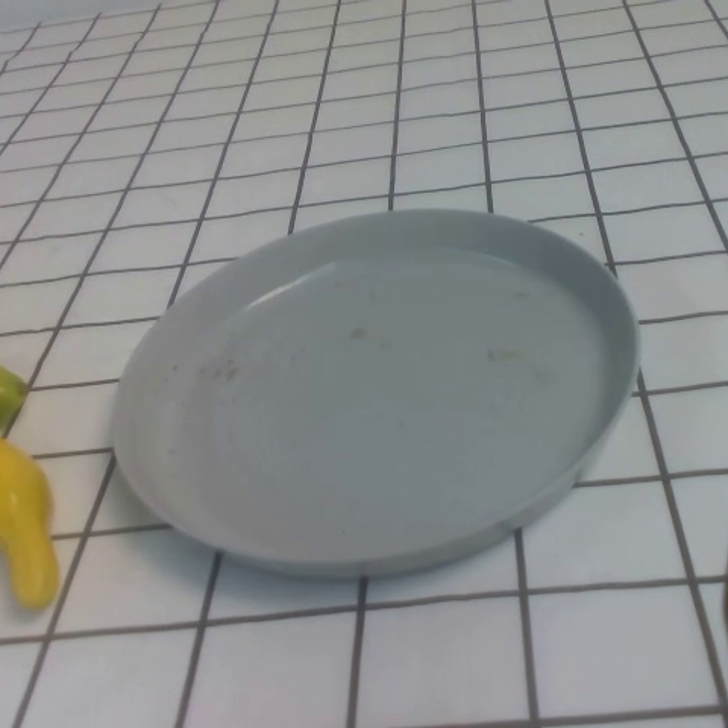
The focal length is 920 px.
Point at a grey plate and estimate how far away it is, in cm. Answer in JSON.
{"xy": [382, 387], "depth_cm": 36.6}
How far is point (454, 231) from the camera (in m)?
0.429
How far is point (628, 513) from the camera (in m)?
0.311
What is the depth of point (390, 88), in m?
0.604
